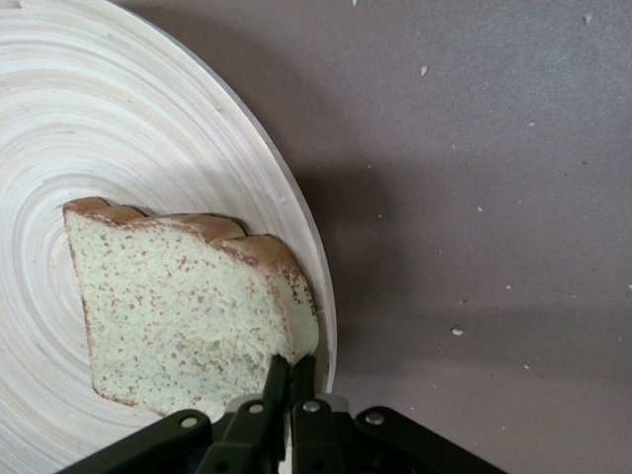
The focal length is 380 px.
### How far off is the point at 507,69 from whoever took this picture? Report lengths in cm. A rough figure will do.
15

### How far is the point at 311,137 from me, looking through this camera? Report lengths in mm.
179

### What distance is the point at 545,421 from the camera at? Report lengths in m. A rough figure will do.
0.18

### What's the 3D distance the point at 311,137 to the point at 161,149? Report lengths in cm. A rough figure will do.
7

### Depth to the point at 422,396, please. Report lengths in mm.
197

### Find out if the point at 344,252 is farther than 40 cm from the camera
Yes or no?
No

